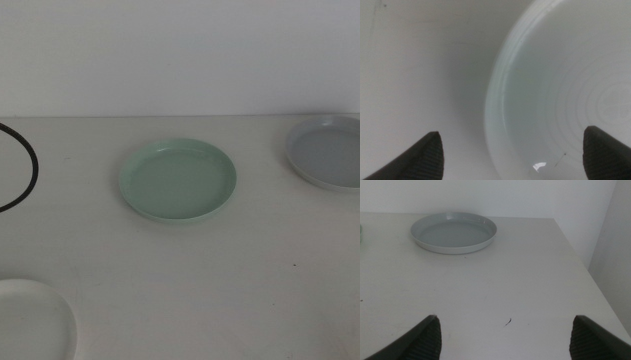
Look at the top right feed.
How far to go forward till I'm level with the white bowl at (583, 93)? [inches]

1.6

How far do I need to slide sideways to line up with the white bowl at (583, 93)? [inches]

1.8 to the right

